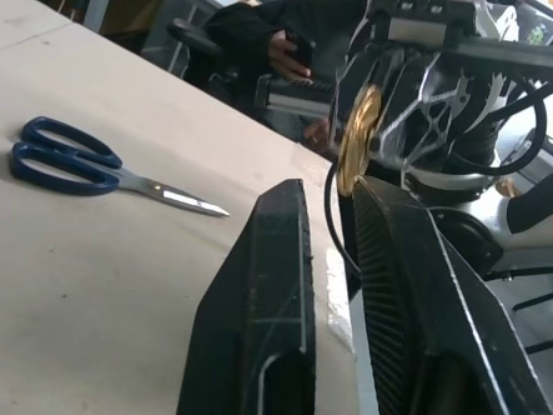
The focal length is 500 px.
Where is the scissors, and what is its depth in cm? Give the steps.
Pixel: (96, 164)
Endpoints: (20, 142), (217, 217)
Size in pixels = √((217 − 20)² + (217 − 142)²) = 211 px
True size ≈ 15.9 cm
Distance = focal length × true size / size in pixels = 500 × 15.9 / 211 = 37.7 cm
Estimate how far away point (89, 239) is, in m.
0.317
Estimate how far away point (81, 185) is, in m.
0.344
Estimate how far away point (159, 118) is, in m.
0.511
